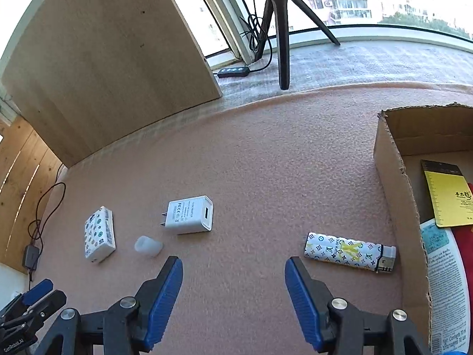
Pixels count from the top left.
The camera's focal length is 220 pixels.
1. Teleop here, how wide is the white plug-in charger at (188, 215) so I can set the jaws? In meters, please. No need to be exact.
0.05 m
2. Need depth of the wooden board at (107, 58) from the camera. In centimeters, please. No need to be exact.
28 cm
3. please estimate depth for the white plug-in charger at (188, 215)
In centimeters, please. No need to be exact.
22 cm
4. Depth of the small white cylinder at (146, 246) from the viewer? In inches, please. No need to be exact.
9 in
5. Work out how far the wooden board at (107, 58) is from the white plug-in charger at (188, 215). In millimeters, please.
341 mm
